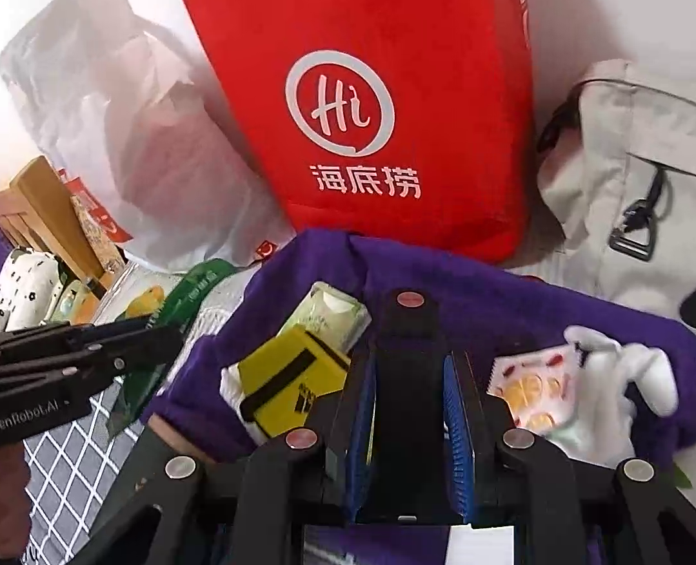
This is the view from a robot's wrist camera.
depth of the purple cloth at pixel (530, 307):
10.3 inches
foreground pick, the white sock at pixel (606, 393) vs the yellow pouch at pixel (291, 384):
the white sock
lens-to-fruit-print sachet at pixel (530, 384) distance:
8.4 inches
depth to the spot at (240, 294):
15.6 inches
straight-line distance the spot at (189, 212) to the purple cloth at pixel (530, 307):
12.2 inches
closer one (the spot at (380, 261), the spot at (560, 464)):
the spot at (560, 464)
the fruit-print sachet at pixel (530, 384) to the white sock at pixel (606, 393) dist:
2.1 inches
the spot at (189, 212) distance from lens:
14.0 inches
